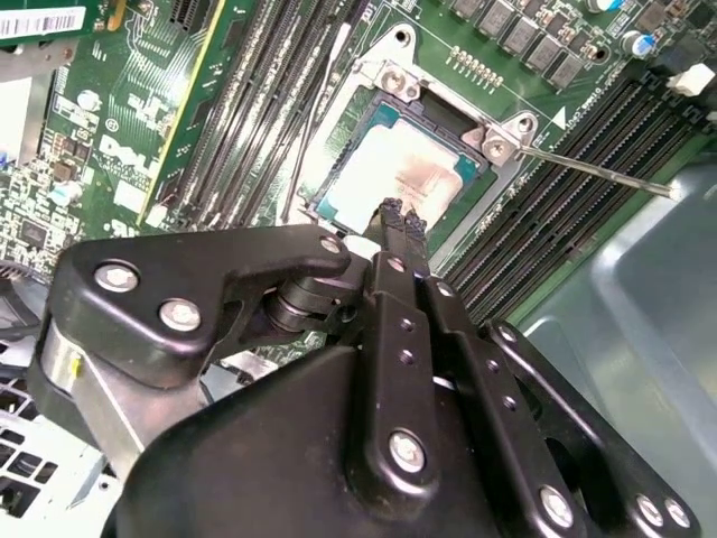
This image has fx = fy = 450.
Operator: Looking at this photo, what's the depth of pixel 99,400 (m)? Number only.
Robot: 0.066
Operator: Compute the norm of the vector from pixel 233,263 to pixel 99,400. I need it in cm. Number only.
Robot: 3.3
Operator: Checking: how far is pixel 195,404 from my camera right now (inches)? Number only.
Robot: 2.8
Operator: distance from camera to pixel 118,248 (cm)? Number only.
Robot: 7.5
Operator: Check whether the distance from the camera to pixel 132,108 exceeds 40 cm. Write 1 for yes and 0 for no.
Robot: 0
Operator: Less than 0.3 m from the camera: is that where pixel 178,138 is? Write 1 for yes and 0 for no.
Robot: 1
